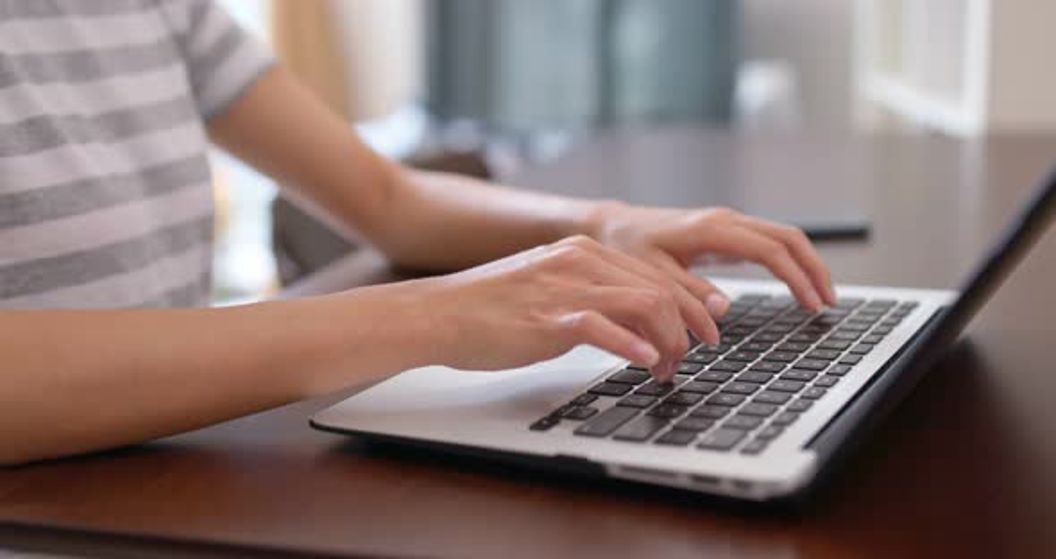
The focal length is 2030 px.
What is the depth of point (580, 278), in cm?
105.5
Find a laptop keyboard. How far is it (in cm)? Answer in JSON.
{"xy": [738, 377], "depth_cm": 104.0}
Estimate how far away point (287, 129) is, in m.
1.525
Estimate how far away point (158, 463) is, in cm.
101.3
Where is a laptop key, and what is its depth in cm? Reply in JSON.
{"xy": [605, 421], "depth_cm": 96.9}
